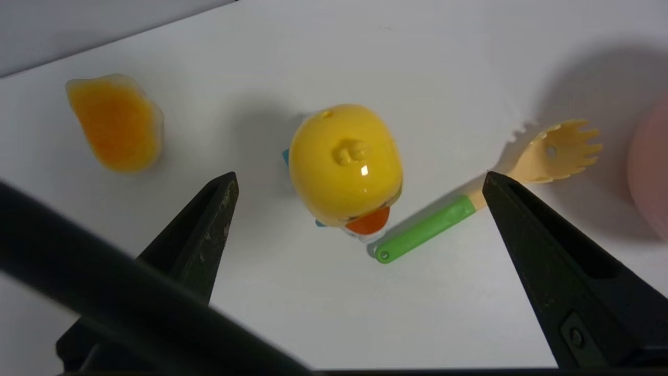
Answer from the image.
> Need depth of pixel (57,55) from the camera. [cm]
25.1
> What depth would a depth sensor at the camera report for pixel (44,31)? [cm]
22.9
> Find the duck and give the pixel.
(344,156)
